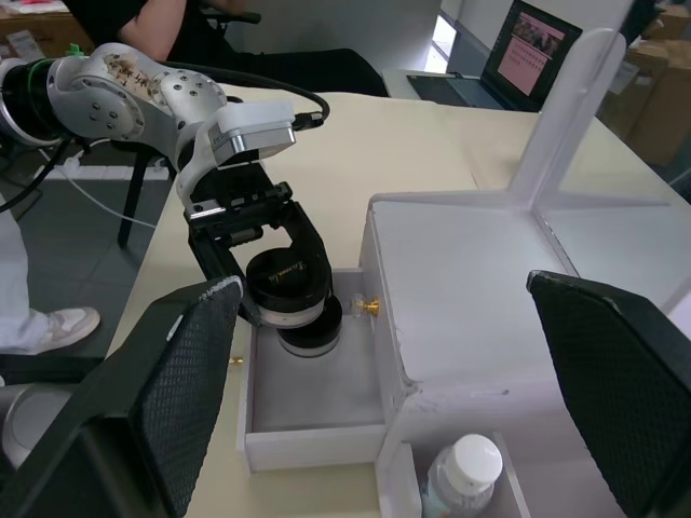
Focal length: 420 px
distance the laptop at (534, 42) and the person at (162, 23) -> around 84.3 cm
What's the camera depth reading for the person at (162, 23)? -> around 82.4 cm
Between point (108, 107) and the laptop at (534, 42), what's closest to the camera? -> point (108, 107)
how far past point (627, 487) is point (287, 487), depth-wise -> around 21.3 cm
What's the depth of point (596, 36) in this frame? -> around 25.0 cm
